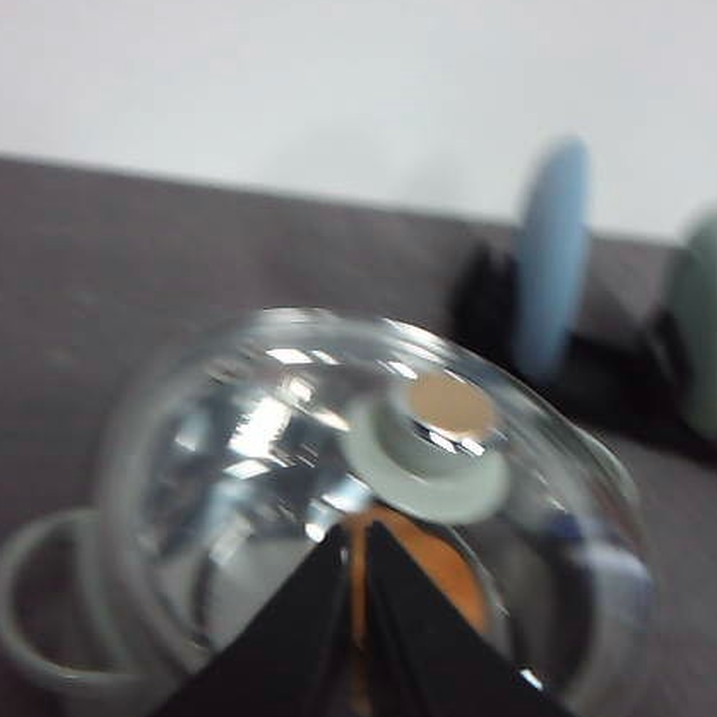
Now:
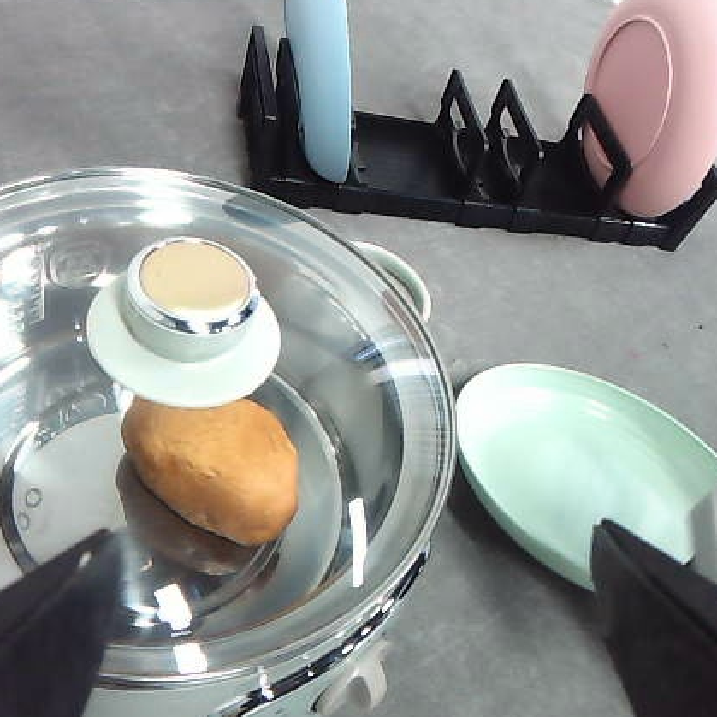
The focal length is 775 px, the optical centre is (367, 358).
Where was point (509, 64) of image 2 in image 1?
hidden
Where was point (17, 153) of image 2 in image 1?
[268, 308]
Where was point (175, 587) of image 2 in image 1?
hidden
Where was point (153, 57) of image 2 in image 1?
[389, 255]
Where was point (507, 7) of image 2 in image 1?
hidden
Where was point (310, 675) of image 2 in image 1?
out of view
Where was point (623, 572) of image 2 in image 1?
on the gripper
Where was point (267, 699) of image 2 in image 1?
out of view
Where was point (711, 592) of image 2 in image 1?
on the gripper
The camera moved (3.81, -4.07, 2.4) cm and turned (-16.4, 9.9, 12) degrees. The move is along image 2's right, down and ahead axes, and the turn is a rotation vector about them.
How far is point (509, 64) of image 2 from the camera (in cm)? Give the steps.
Same point in image 1: hidden, so can't triangulate
Depth by eye ≈ 89.0 cm
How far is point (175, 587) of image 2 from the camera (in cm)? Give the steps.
Same point in image 1: hidden, so can't triangulate
Depth by eye ≈ 37.9 cm
